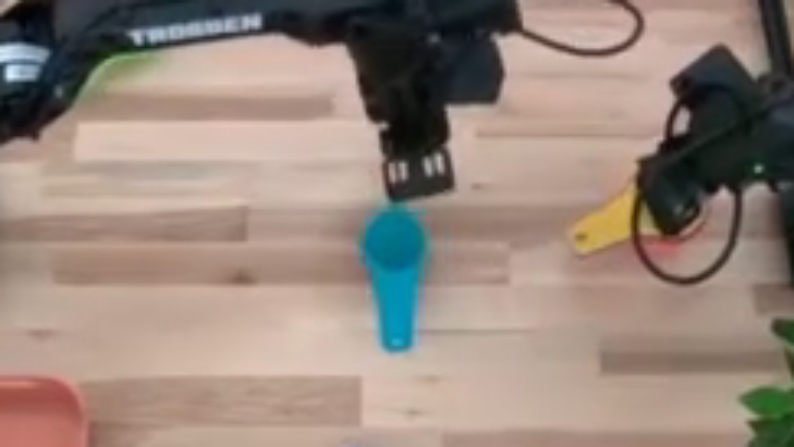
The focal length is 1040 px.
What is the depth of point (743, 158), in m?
0.70
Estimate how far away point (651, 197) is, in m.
0.80
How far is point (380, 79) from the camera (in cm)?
81.4
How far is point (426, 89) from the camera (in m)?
0.84
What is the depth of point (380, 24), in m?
0.72
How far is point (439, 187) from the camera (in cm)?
82.2
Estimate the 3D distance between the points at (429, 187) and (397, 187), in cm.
2.6
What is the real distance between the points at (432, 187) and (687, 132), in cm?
24.4
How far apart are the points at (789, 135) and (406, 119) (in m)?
0.29
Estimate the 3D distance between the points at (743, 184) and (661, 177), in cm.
8.1
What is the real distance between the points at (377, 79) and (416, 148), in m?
0.07
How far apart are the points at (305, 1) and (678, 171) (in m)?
0.32
